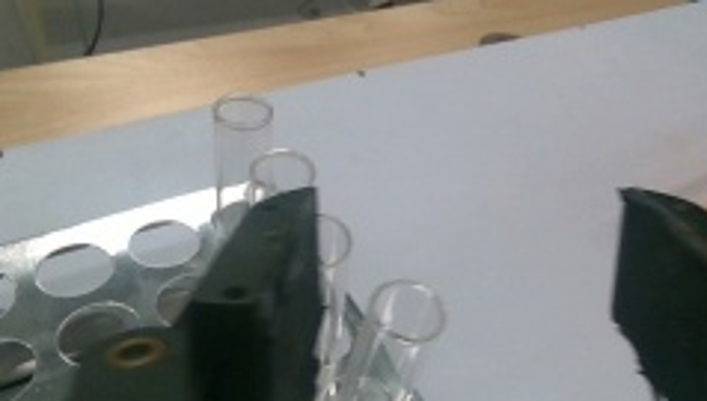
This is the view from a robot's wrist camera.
**distance camera point (191, 22)
Options: 99.8 cm | 322.4 cm | 579.3 cm | 179.4 cm**
179.4 cm

**distance camera point (78, 123)
Options: 52.4 cm | 36.8 cm**
36.8 cm

**distance camera point (349, 120)
Options: 36.3 cm | 22.0 cm | 98.6 cm | 59.8 cm**
36.3 cm

**distance camera point (209, 179)
Options: 67.5 cm | 31.4 cm | 145.0 cm**
31.4 cm

**distance camera point (253, 340)
Options: 3.9 cm | 2.1 cm | 7.2 cm**
7.2 cm

**distance camera point (533, 99)
Options: 63.3 cm | 40.3 cm | 99.5 cm | 156.5 cm**
40.3 cm

**Could you work out the distance between point (209, 179) and point (191, 22)?
Options: 342.1 cm | 159.4 cm**
159.4 cm

**What distance separates point (253, 340) from point (604, 390)?
Options: 40.7 cm | 76.6 cm | 144.3 cm | 21.6 cm**
21.6 cm

